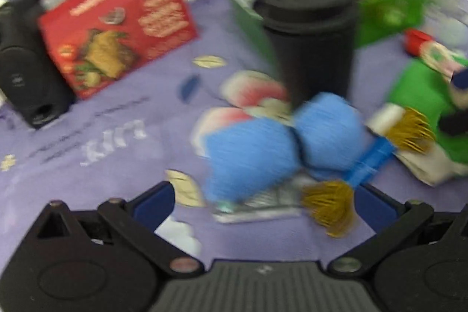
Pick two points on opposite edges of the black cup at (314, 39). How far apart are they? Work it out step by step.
Real span ≈ 6.8 cm
Edge pixels: (274, 53), (357, 25)
Span in the image = √((357 - 274)² + (53 - 25)²) = 88 px
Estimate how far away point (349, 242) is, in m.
0.175
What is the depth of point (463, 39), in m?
0.267
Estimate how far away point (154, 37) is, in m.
0.391
